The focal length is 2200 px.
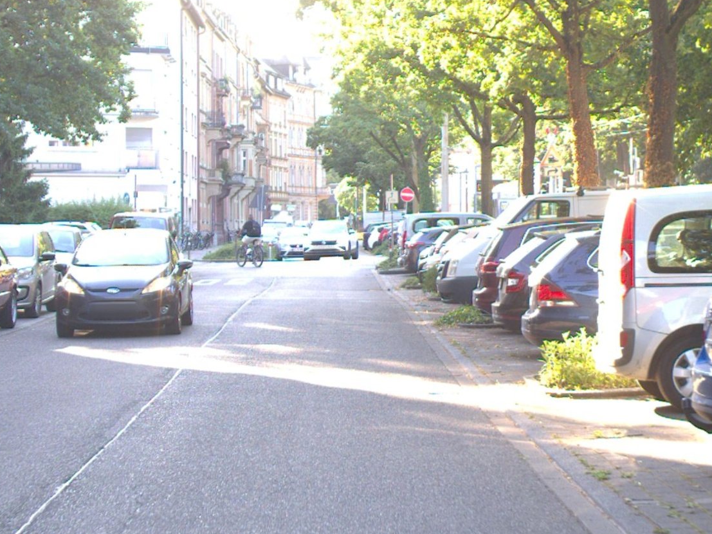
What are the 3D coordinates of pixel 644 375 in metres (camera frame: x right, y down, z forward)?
(2.29, 0.85, 17.50)

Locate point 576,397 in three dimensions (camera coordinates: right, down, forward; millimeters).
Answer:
(1943, 1141, 19402)

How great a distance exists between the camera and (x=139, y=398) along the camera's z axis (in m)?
19.3

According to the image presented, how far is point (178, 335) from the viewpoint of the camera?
1160 inches

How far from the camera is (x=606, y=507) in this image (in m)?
11.9

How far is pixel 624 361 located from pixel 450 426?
5.84 ft

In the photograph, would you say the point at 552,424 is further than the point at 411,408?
No

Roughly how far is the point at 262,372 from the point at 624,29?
2363 cm

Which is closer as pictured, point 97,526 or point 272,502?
point 97,526

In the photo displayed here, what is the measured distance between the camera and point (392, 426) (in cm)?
1697

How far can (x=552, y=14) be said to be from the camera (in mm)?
44496

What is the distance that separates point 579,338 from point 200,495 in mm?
10328

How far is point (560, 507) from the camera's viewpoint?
12.0 meters

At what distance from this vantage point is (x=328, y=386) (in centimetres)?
2102

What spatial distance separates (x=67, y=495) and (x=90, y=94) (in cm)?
4504

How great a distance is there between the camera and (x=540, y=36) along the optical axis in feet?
144

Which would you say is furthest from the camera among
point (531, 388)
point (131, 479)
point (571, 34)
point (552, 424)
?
point (571, 34)

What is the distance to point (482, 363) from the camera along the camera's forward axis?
24.7 m

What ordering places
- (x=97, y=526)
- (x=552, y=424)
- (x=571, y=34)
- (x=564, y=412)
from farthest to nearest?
(x=571, y=34)
(x=564, y=412)
(x=552, y=424)
(x=97, y=526)

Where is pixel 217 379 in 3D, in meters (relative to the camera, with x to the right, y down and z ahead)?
(-1.35, 1.09, 21.58)

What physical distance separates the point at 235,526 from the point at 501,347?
1628 centimetres

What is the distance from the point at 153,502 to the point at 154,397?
22.7 feet

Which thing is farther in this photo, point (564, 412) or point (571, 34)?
point (571, 34)
